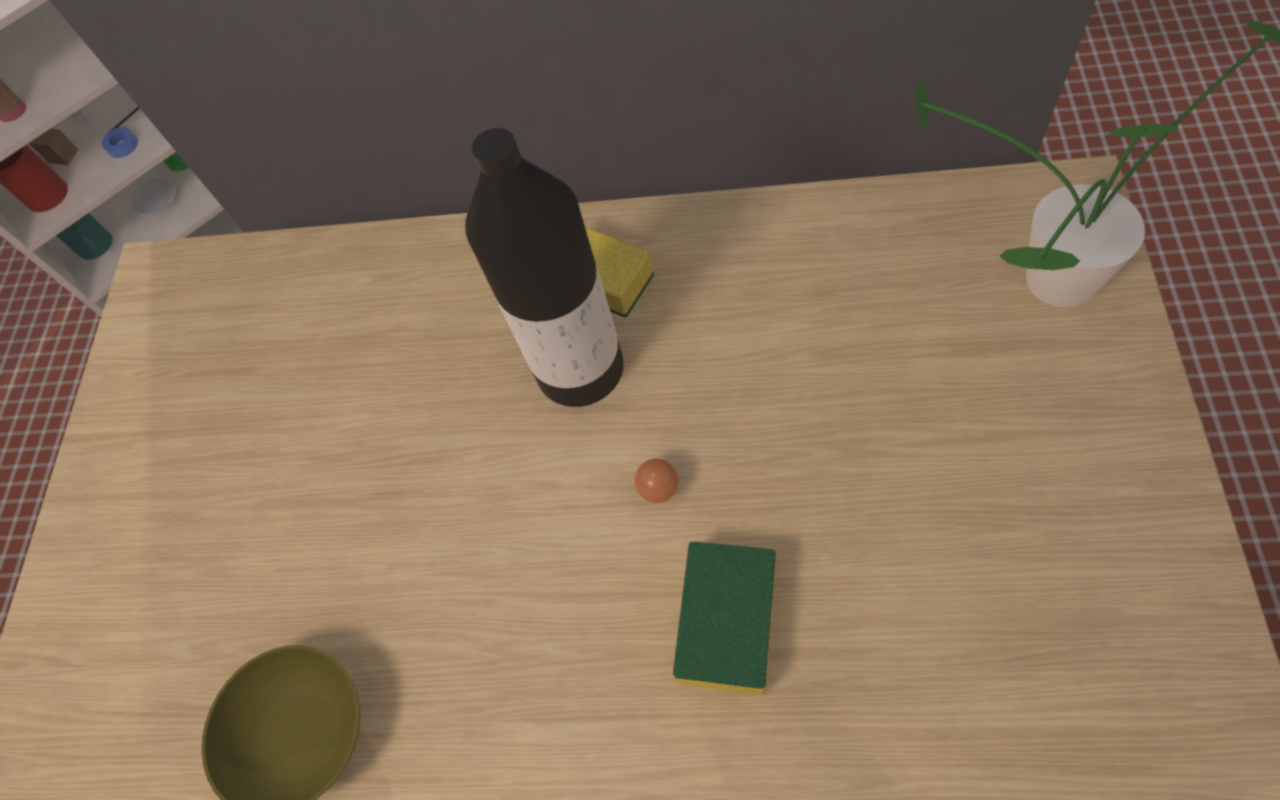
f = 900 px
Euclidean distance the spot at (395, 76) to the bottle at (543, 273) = 21 inches
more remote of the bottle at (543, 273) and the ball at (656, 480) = The ball
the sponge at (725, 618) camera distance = 28 inches
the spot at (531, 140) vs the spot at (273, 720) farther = The spot at (531, 140)
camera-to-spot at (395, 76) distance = 42 inches
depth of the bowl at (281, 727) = 30 inches
